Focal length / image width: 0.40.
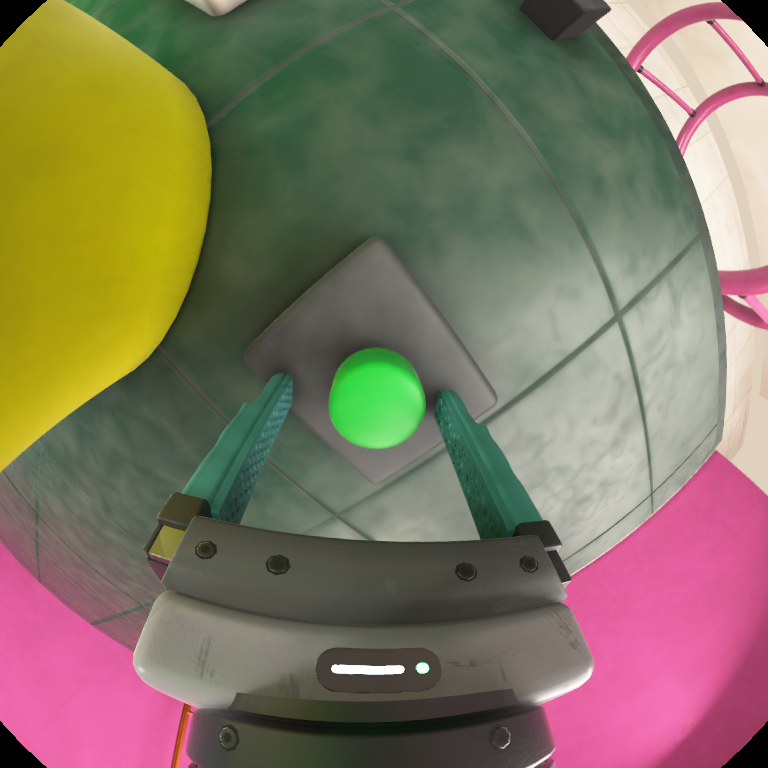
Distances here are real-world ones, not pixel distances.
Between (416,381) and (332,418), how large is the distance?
0.134 ft

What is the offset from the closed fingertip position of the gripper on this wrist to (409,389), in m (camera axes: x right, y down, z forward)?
(0.021, -0.004, -0.037)

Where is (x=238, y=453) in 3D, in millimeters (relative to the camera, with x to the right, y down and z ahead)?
(-49, 23, 93)

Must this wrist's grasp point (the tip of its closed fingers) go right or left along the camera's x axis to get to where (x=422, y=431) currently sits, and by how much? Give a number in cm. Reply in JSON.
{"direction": "right", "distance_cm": 3.3}

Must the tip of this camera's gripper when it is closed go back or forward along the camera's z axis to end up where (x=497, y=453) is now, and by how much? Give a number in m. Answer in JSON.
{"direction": "back", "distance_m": 0.055}

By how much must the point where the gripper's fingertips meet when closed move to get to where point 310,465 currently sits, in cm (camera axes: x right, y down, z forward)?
(-4.5, 5.5, 5.4)

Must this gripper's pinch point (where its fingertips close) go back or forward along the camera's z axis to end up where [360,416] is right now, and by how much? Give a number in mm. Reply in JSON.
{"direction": "back", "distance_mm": 34}

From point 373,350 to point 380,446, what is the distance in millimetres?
45

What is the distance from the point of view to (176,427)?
204 millimetres

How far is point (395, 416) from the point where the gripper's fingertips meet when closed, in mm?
37

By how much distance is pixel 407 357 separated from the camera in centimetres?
16.0

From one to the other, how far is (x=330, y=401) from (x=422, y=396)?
0.040 metres

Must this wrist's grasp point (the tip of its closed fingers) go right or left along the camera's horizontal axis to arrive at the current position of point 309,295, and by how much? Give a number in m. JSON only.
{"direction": "left", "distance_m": 0.027}

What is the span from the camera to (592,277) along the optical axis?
17.4 cm

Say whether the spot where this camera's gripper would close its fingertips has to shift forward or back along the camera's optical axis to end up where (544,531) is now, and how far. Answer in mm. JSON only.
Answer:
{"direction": "back", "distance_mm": 94}

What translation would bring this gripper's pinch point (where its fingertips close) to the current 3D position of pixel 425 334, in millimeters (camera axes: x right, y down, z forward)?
(32, -32, -12)

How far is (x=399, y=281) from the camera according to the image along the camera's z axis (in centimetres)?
14.5

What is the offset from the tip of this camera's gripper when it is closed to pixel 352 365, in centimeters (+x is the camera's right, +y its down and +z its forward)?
(-0.3, -1.4, -3.5)

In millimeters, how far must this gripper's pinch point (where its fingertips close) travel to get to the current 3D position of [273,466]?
108

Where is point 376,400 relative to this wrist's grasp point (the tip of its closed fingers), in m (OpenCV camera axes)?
(0.007, 0.001, -0.036)
